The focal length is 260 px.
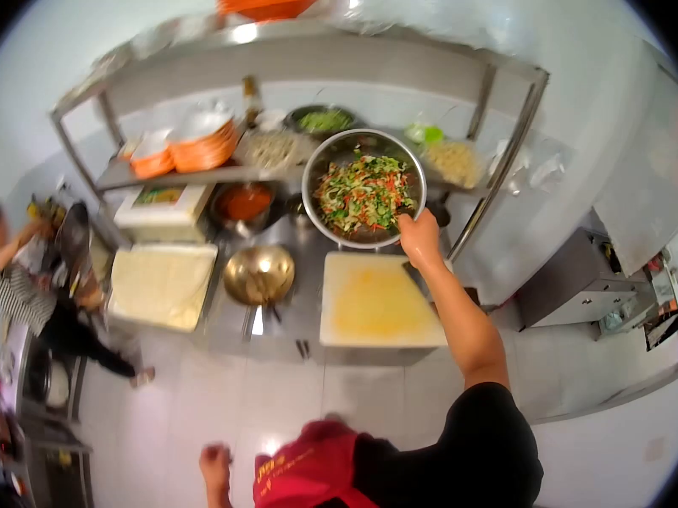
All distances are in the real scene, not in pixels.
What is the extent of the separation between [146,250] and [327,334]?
80.8 centimetres

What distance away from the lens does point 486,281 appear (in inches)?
55.58

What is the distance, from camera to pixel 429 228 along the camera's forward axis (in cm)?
43.4

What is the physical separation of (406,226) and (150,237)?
1.014 meters

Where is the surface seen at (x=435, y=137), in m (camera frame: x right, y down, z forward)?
(0.310, -0.378, 0.740)

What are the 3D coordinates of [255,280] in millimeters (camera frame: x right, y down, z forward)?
(-289, 91, 863)

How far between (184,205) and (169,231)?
14.5 cm

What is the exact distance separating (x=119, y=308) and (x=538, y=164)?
71.96 inches

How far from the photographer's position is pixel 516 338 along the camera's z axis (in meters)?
1.793

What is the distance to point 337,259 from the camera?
95.2 centimetres

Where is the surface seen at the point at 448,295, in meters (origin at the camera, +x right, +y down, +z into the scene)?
(0.181, 0.067, 0.402)

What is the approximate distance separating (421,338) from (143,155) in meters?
1.089

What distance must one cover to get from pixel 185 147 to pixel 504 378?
2.820 feet

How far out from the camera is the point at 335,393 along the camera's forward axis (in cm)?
137.5

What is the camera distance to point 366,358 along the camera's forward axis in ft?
4.609

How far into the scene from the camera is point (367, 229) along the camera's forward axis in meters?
0.544

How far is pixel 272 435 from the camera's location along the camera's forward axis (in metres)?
1.232

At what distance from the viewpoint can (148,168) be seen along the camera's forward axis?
2.054 feet
